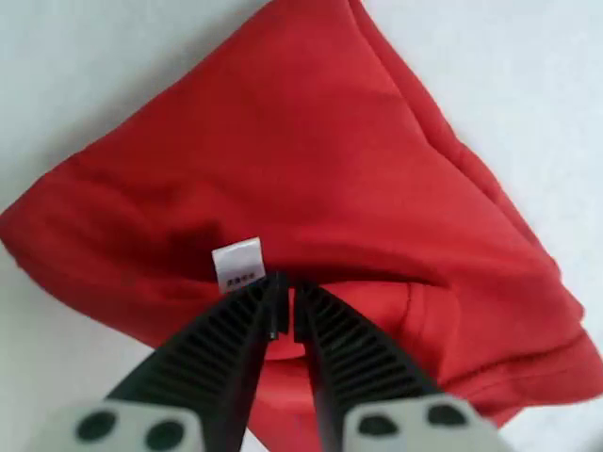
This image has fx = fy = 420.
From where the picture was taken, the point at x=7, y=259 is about 16.2 cm away.
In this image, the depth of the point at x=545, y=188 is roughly 16.8 cm.
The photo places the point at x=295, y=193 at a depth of 15.1 cm.
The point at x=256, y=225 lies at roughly 15.3 cm from the camera.
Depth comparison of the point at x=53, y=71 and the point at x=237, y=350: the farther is the point at x=53, y=71.
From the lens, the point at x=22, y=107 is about 15.3 cm away.
